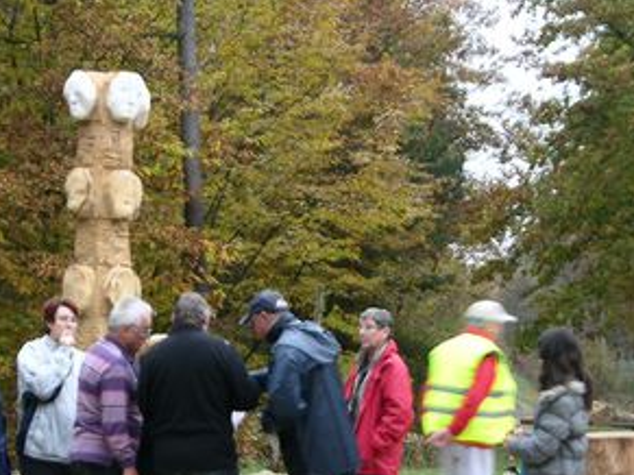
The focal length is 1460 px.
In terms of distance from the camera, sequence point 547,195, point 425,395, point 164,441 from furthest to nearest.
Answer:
point 547,195 → point 425,395 → point 164,441

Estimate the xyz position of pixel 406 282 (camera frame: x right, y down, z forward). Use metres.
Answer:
(1.81, 0.91, 29.75)

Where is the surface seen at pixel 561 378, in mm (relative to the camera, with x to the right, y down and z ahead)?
(1269, 734, 7672)

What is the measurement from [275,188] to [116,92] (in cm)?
848

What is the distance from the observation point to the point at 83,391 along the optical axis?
25.8ft

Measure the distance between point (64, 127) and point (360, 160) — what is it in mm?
5138

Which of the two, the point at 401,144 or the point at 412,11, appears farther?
the point at 412,11

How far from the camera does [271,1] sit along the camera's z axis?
24415mm

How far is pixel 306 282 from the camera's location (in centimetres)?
2543

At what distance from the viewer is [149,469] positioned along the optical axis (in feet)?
25.4

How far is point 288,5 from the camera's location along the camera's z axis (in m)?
24.5

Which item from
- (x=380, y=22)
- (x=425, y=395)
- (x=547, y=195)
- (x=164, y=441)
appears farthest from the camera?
(x=380, y=22)

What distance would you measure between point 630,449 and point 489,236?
12.5 metres

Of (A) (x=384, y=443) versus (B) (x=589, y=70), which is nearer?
(A) (x=384, y=443)

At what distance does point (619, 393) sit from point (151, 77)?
1082 inches

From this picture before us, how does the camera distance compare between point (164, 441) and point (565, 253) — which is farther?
point (565, 253)

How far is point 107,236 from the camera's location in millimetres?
15902

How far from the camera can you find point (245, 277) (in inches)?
979

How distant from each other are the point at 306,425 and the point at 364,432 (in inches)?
46.2

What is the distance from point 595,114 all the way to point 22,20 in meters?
10.2

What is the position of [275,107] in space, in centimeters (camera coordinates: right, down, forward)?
(-69, -214, 2428)

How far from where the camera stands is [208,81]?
23284mm

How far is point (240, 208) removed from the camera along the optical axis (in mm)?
24060
